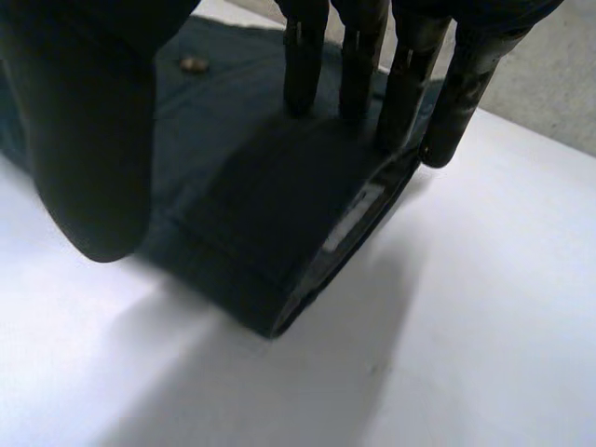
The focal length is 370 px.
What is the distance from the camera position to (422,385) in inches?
5.82

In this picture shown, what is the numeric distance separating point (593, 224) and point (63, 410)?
40.1cm

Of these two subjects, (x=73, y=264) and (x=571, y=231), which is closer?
(x=73, y=264)

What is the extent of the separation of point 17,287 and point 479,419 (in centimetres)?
18.4

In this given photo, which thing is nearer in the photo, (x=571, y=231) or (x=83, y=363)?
(x=83, y=363)

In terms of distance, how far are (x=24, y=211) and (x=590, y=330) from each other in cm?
30.1

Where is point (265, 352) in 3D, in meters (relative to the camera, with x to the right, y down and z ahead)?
(-0.011, 0.051, 0.140)

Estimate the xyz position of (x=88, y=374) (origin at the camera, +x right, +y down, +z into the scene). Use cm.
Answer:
(-6.8, 5.1, 11.9)

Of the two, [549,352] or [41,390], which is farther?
[549,352]

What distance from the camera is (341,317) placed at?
163mm

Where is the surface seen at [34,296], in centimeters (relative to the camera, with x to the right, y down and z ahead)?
(-9.7, 2.8, 13.5)

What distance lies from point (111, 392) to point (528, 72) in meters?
0.63

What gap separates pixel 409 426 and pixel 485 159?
324 millimetres

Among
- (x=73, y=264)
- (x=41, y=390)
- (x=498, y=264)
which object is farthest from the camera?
(x=498, y=264)

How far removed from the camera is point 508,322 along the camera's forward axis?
19.1 cm

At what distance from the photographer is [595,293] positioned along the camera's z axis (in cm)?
23.7

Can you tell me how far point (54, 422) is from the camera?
10.7cm

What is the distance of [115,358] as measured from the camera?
0.12 m

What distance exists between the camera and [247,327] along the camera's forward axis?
0.15 meters

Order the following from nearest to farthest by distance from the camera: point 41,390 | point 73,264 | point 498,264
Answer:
point 41,390 < point 73,264 < point 498,264

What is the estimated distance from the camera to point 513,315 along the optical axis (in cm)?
19.7

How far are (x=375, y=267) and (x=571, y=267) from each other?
0.529 feet

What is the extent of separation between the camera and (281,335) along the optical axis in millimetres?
148
